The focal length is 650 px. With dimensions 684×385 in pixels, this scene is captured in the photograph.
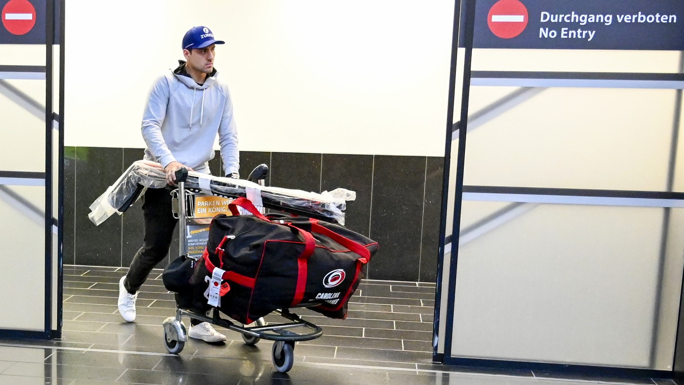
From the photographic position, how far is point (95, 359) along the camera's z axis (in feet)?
10.4

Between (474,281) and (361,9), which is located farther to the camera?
(361,9)

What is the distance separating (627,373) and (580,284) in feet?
1.65

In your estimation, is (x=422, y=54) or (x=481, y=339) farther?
(x=422, y=54)

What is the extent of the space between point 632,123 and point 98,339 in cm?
292

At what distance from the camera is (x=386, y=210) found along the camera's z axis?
17.0 feet

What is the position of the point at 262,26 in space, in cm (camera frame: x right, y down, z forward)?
(-63, -130, 511)

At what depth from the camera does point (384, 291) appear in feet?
15.9

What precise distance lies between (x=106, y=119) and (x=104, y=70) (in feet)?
1.29

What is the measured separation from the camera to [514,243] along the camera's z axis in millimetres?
3193

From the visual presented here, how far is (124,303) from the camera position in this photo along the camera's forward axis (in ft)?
12.5

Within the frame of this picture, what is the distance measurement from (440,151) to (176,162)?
2.58 m

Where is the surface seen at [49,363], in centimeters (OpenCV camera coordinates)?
(-139, 81, 310)

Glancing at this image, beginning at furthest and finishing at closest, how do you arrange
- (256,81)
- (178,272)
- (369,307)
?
(256,81), (369,307), (178,272)

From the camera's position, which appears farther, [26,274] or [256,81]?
[256,81]

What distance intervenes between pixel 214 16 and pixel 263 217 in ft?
9.19

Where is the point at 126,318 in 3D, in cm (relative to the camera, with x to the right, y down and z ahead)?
(-125, 73, 378)

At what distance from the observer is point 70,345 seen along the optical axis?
3.37 meters

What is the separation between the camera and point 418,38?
505cm

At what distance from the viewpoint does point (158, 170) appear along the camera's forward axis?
10.2 feet

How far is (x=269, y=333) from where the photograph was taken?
2.92 metres

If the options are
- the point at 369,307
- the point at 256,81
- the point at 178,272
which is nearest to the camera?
the point at 178,272

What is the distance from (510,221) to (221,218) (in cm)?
139
